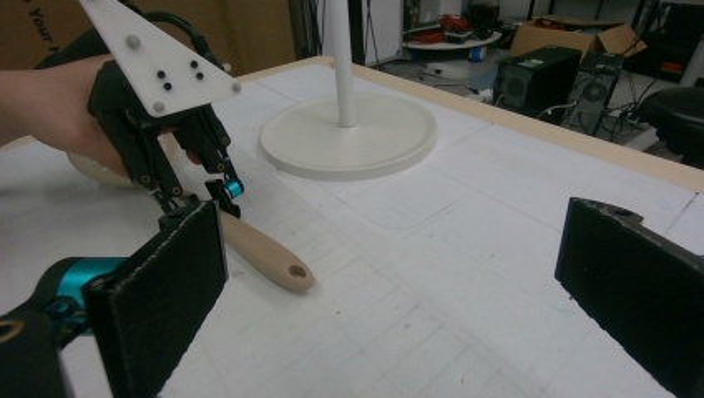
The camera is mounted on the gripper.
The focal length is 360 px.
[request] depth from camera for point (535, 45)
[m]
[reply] 2.303m
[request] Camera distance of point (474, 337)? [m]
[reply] 0.207m
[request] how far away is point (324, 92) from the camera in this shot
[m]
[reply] 0.573m
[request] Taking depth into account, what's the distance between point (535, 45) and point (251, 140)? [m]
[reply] 2.453m
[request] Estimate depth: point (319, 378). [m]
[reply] 0.195m
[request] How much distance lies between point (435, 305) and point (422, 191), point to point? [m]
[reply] 0.129m
